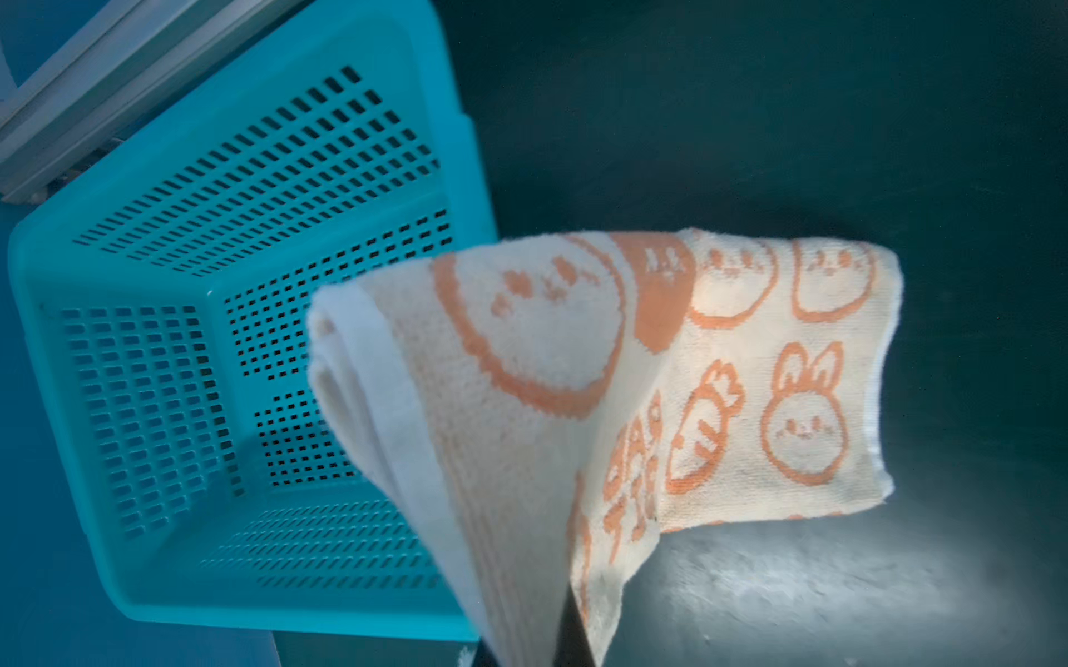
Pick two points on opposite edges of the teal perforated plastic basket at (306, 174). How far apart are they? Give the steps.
True span ≈ 31.3 cm
Edge pixels: (234, 626), (263, 39)
Apparent span = √((263 - 234)² + (626 - 39)²) = 588 px
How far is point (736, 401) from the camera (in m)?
0.185
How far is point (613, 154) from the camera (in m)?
0.225
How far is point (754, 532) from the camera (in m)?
0.226
